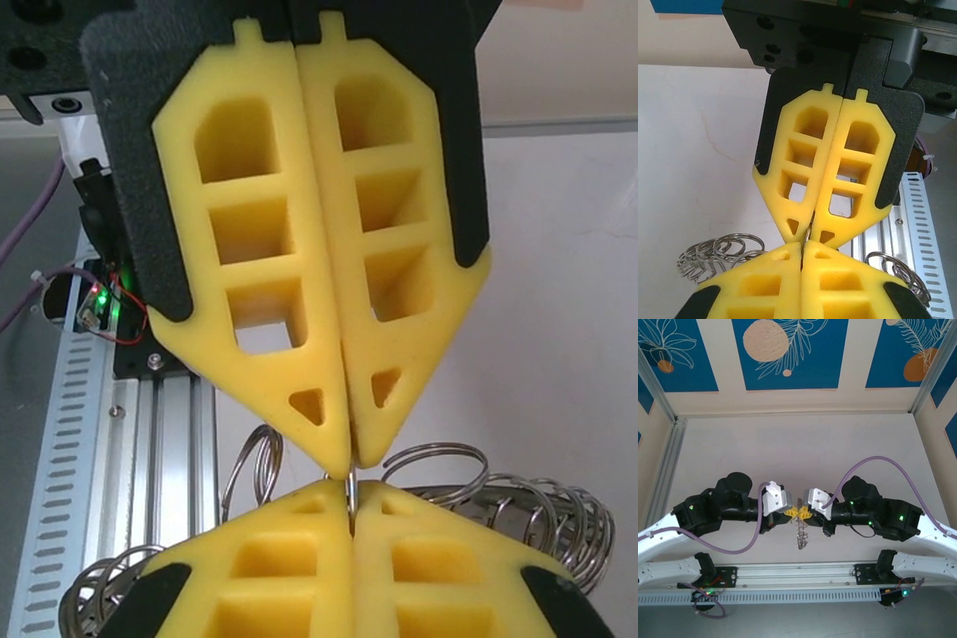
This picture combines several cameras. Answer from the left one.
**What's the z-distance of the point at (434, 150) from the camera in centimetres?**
7.4 centimeters

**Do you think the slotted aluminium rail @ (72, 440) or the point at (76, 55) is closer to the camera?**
the point at (76, 55)

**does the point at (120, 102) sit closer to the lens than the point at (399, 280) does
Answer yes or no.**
yes

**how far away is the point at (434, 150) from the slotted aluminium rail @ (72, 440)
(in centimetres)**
40.7 centimeters

